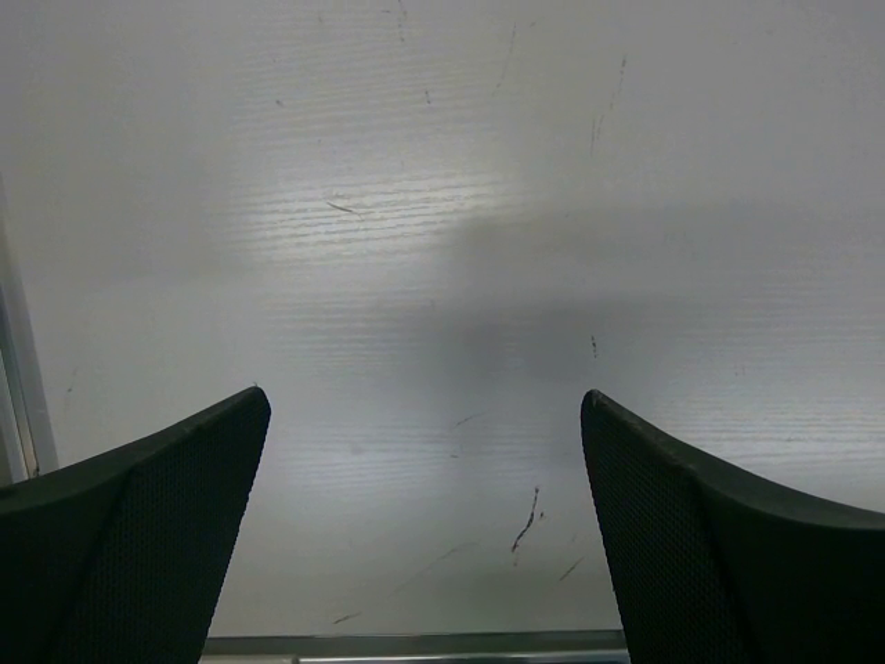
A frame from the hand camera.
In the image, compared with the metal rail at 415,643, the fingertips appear higher.
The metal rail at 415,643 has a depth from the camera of 314 millimeters.
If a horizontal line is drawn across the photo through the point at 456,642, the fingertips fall above it.
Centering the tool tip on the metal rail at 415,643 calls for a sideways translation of 9 millimeters left.
